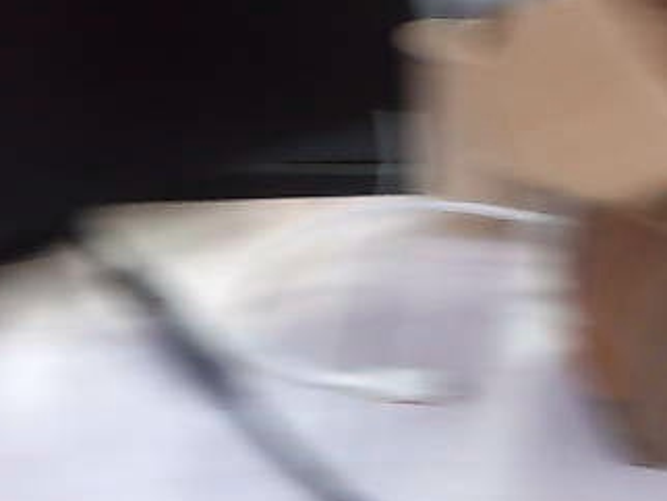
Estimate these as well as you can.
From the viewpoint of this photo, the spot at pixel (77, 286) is 43 centimeters away.
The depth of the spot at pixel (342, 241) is 47 centimeters.
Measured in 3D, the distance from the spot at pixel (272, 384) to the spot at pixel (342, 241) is 12 centimeters.
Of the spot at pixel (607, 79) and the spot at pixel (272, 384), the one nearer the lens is the spot at pixel (607, 79).
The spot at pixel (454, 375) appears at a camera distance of 37 centimeters.
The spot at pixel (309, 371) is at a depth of 37 centimeters.
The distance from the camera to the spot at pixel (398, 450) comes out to 33 centimeters.
